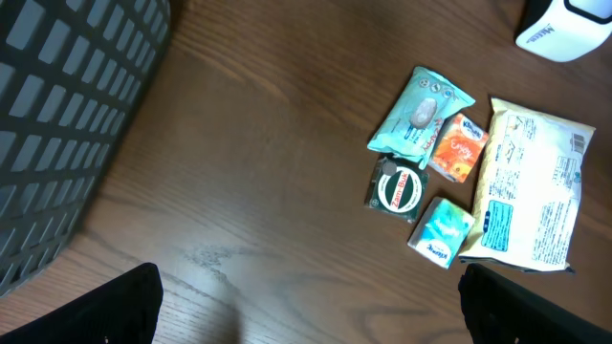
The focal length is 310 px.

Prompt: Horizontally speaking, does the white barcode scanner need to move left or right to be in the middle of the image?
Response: left

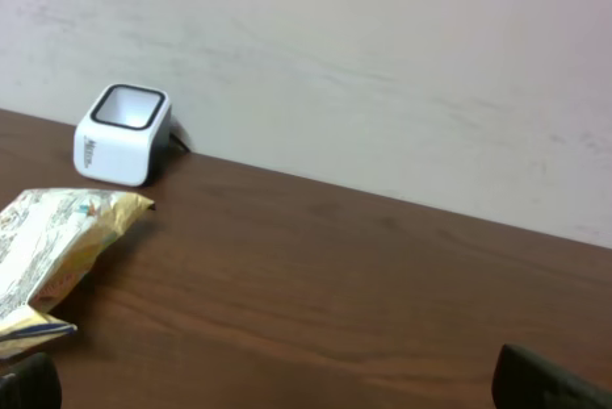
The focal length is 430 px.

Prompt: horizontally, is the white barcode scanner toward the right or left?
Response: left

